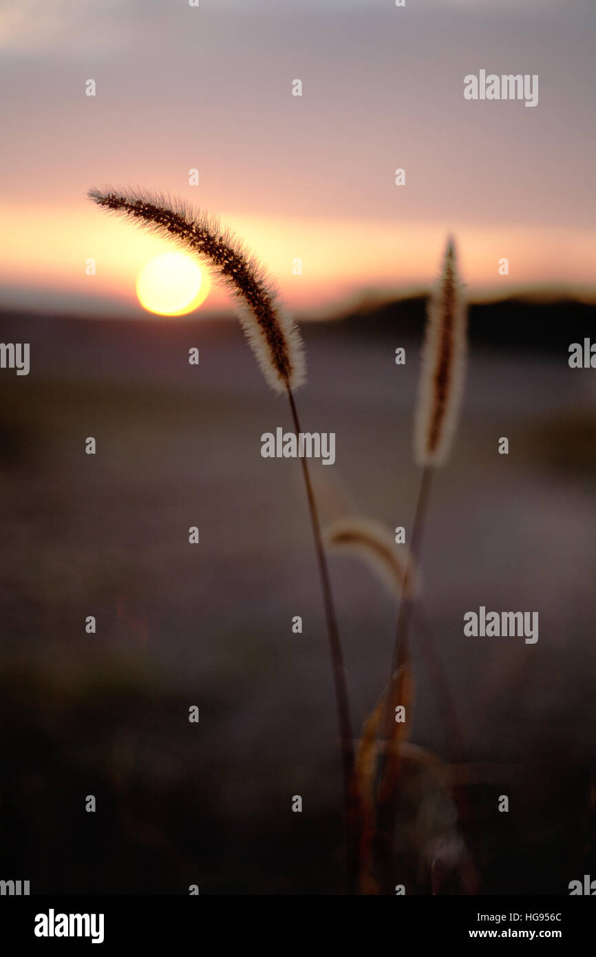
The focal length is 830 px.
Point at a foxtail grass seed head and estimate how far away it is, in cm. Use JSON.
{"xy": [441, 367], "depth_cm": 28.8}
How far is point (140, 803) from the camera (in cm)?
36.3
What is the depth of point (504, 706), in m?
0.418
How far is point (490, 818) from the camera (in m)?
0.360
